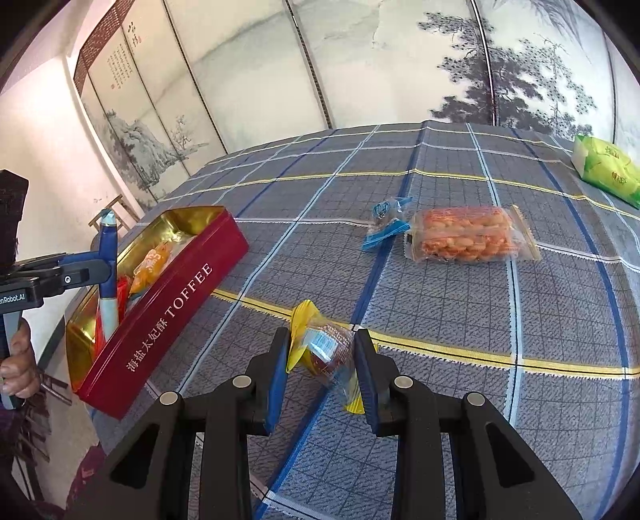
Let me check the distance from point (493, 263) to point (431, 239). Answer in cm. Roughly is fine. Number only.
5
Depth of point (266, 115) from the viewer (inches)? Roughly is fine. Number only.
28
